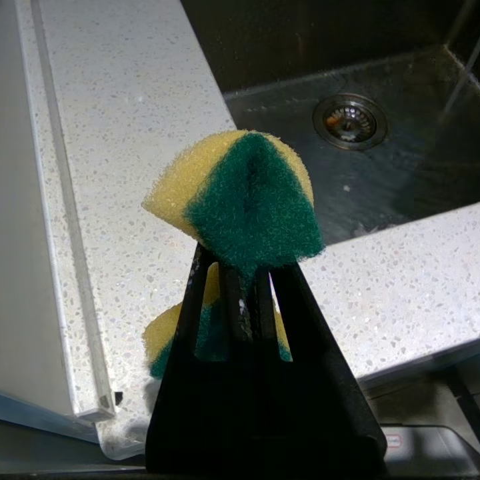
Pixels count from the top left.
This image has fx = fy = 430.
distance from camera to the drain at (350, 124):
69.6 centimetres
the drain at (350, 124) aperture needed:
11.7 centimetres
